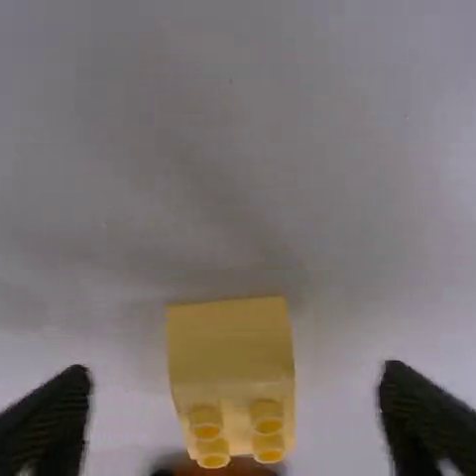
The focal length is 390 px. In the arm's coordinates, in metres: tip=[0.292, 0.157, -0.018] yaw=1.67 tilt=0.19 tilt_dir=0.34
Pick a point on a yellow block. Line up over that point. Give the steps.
Yellow block: at (230, 348)
Going straight down, the gripper lands at: (238, 385)
Gap right in the picture ≈ -0.001 m
Gap up in the picture ≈ 0.007 m
Picture right, in the arm's axes = (cos(yaw), sin(yaw)) = (cos(1.67), sin(1.67)) = (-0.099, 0.995)
Picture up, in the arm's axes = (-sin(yaw), cos(yaw)) = (-0.995, -0.099)
Move = gap right × picture right + gap up × picture up = -0.001 × (-0.099, 0.995) + 0.007 × (-0.995, -0.099) = (-0.007, -0.002) m
Target = tip + move = (0.292, 0.157) + (-0.007, -0.002) = (0.285, 0.155) m
Distance to move = √((-0.007)² + (-0.002)²) = 0.007 m
Lined up before the move (within 0.02 m)? 0.007 < 0.02, so yes
